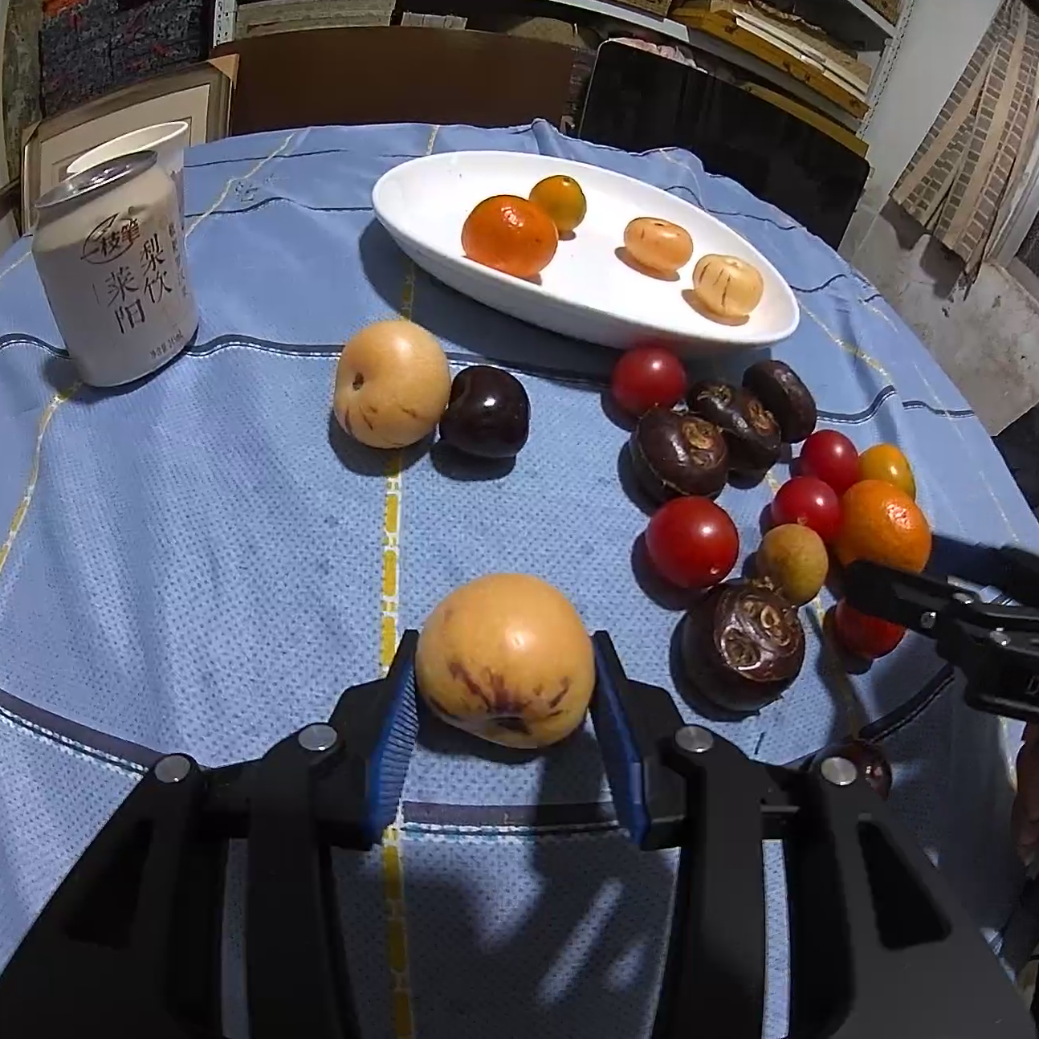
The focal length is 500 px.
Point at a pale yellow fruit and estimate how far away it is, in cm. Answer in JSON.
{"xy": [508, 658], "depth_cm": 9.4}
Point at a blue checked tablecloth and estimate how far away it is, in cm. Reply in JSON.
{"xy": [111, 558], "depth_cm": 12.0}
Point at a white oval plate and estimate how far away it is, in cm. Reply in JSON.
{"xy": [432, 189], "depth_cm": 26.4}
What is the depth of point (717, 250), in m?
0.293
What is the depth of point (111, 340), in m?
0.136
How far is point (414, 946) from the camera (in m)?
0.085
